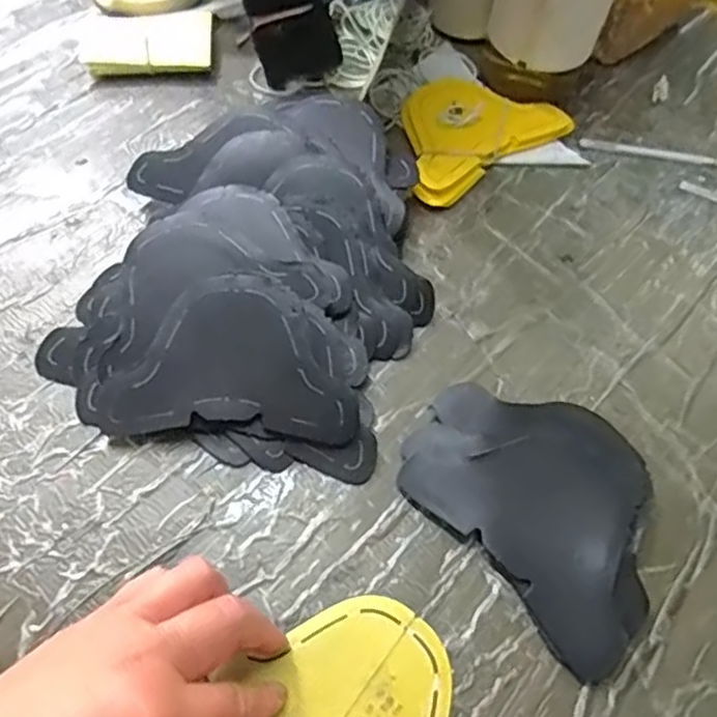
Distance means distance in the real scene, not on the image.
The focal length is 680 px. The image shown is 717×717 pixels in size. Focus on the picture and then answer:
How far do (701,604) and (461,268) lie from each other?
23.5cm

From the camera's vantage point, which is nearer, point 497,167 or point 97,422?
point 97,422

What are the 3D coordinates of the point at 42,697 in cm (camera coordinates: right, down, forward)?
(-11.5, 12.3, 24.9)

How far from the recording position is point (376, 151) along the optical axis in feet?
1.490

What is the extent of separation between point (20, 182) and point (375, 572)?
344 mm

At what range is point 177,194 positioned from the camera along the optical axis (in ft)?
1.428

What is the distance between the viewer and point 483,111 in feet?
1.634

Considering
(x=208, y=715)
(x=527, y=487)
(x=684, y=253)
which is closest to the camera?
(x=208, y=715)

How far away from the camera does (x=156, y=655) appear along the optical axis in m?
0.255

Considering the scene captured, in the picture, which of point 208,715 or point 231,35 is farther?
point 231,35

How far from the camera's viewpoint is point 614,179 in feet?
1.627

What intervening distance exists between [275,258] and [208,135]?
11.0 cm

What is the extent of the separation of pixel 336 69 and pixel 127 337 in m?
0.274

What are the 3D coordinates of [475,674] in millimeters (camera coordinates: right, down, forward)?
(55, 149, 324)

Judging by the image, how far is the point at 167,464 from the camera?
0.367 metres

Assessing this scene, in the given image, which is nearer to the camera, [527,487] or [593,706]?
[593,706]

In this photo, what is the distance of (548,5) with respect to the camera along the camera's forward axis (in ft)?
1.475

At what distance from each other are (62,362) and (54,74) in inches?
9.96

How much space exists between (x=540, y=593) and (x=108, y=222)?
1.136ft

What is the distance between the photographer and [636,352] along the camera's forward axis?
424 mm

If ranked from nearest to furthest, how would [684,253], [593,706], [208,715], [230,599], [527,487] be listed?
[208,715], [230,599], [593,706], [527,487], [684,253]

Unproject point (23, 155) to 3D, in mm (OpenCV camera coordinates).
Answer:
(-230, -139, 469)

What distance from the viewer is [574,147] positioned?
1.663ft
